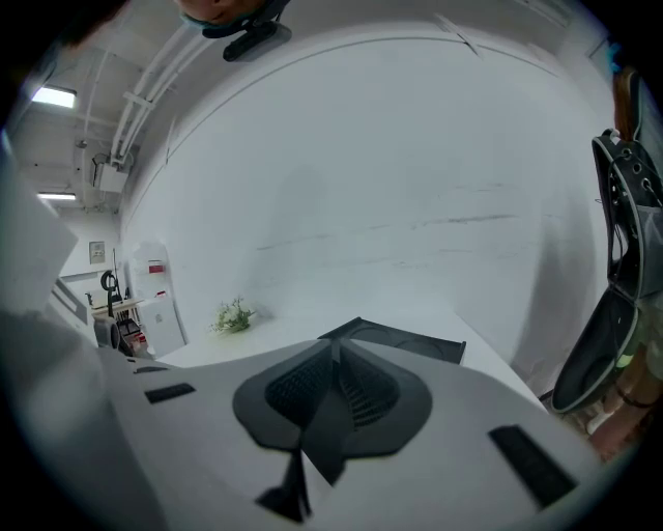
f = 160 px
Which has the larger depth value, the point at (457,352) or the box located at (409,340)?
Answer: box located at (409,340)
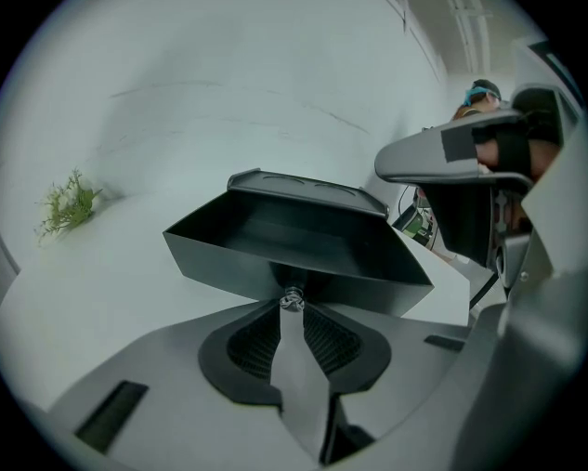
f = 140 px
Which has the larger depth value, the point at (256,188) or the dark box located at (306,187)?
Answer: dark box located at (306,187)
